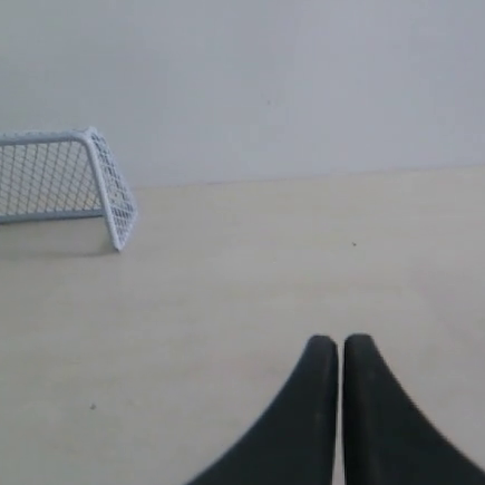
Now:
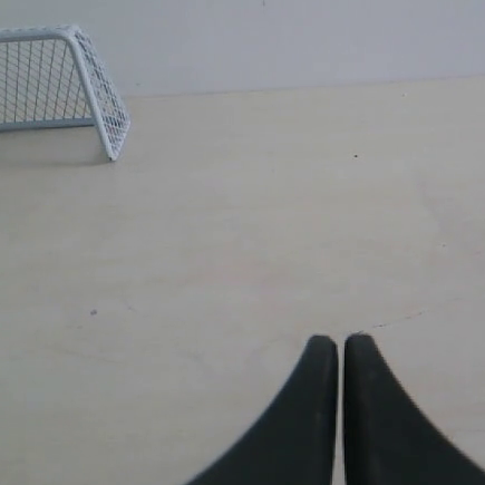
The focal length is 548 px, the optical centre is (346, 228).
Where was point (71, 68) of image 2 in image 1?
[85, 164]
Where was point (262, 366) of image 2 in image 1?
hidden
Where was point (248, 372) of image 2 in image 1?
hidden
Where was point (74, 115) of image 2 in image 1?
[83, 207]
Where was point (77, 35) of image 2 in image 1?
[93, 136]
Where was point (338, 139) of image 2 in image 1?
[336, 228]
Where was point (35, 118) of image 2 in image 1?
[45, 210]
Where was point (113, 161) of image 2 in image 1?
[119, 251]
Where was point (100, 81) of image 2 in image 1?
[112, 177]
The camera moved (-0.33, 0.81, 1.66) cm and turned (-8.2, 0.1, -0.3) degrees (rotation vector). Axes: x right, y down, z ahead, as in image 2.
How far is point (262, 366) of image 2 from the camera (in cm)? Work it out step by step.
In image 1: hidden, so can't triangulate
Depth by eye ~ 33.0 cm
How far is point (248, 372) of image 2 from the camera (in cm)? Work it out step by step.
In image 1: hidden, so can't triangulate
Depth by eye ~ 32.7 cm
